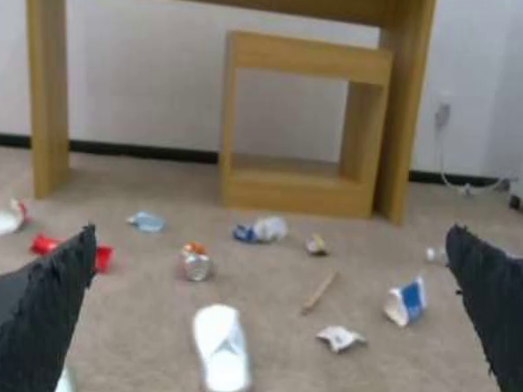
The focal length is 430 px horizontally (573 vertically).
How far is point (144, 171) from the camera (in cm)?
192.2
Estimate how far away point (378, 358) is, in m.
0.907
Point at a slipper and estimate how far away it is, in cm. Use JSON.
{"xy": [218, 336], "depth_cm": 84.4}
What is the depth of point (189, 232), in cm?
137.4
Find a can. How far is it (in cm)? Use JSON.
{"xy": [194, 256], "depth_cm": 109.7}
